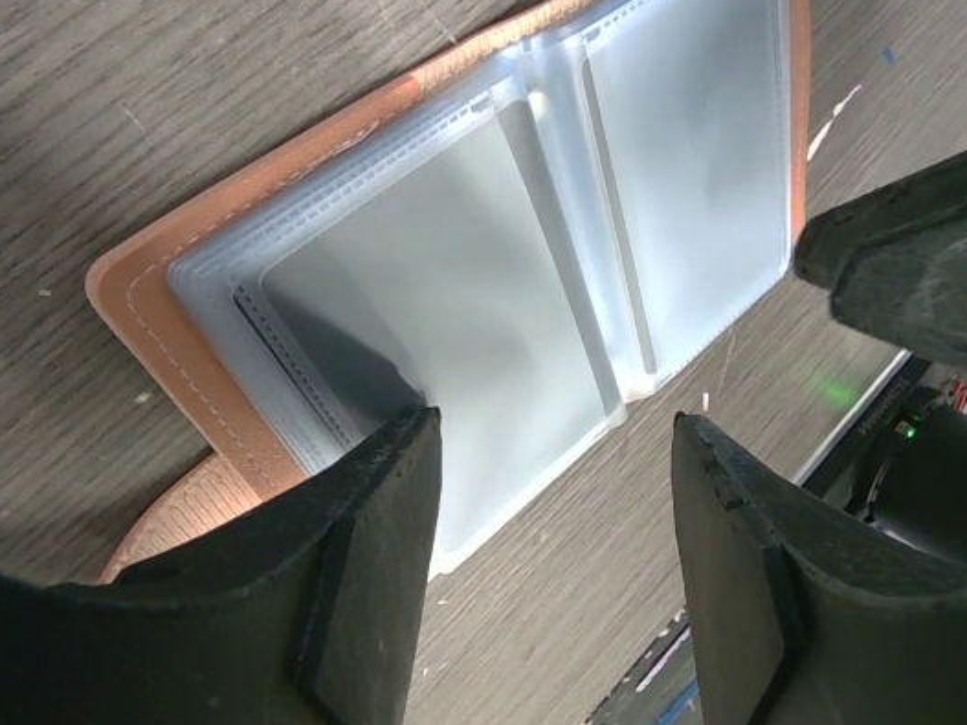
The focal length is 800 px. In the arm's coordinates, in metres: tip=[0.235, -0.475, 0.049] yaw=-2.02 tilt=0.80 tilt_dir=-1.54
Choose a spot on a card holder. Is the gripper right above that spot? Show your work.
Card holder: pixel (509, 261)
Going straight down, the gripper lands at: (488, 372)
Offset right in the picture ≈ 0.006 m
Offset up in the picture ≈ 0.024 m
Picture right, in the arm's axes = (cos(yaw), sin(yaw)) = (cos(-2.02), sin(-2.02)) = (-0.434, -0.901)
Picture up, in the arm's axes = (-sin(yaw), cos(yaw)) = (0.901, -0.434)
Move = offset right * picture right + offset up * picture up = 0.006 * (-0.434, -0.901) + 0.024 * (0.901, -0.434) = (0.019, -0.016) m
Target = tip + move = (0.235, -0.475) + (0.019, -0.016) = (0.254, -0.491) m
Distance to move = sqrt(0.019^2 + (-0.016)^2) = 0.025 m
Lined up (within 0.02 m)? 0.025 >= 0.02, so no
